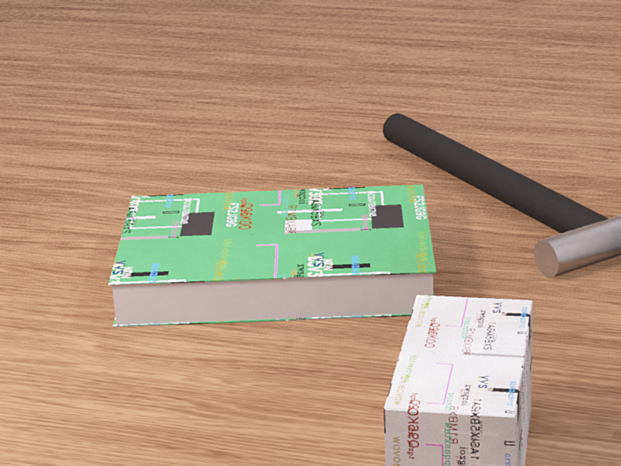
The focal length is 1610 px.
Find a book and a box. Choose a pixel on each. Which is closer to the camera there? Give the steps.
Book: pixel (272, 256), depth ≈ 107.3 cm
Box: pixel (462, 384), depth ≈ 82.3 cm
Compare the depths: 82.3 < 107.3
Closer: box
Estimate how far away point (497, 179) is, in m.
1.201
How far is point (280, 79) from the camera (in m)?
1.493
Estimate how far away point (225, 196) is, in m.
1.168
